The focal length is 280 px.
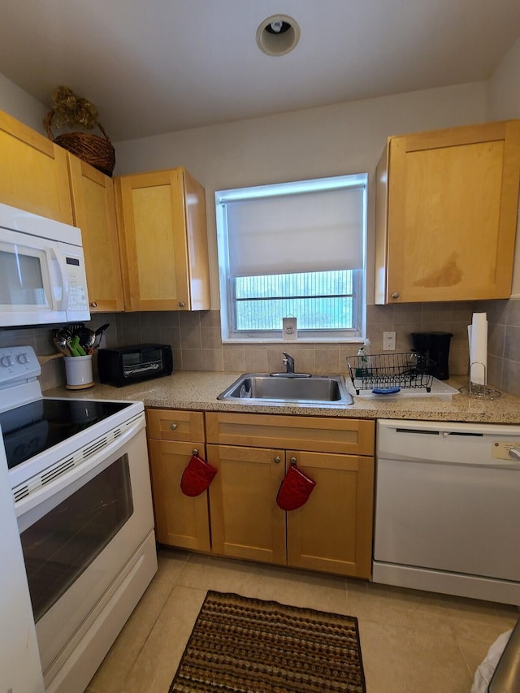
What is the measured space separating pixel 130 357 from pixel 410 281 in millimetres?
1621

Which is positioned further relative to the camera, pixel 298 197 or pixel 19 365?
pixel 298 197

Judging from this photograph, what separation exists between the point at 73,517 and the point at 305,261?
5.91ft

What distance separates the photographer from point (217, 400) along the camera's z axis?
1431mm

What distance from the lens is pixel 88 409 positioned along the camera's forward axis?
132 centimetres

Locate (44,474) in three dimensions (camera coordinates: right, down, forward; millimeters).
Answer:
(-672, 398, 881)

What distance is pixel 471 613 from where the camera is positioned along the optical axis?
4.17ft

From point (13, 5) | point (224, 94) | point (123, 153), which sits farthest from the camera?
point (123, 153)

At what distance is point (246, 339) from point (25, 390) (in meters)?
1.30

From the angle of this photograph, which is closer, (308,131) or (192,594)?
(192,594)

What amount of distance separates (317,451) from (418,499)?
1.56ft

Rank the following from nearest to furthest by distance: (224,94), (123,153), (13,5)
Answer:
(13,5) < (224,94) < (123,153)

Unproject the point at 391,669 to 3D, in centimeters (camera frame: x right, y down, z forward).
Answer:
(51, 125, 109)

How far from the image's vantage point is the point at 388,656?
1.13 meters

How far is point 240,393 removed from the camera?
1.72 metres

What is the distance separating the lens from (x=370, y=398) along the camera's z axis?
4.51 ft

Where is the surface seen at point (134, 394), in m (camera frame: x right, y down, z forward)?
(-0.68, 0.26, 1.53)

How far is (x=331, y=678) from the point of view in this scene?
1.07 m

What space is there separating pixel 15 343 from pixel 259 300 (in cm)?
145

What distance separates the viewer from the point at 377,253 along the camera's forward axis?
66.3 inches

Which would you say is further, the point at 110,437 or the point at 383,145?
the point at 383,145

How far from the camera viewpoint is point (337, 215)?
1836 mm

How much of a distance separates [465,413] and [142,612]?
1703mm
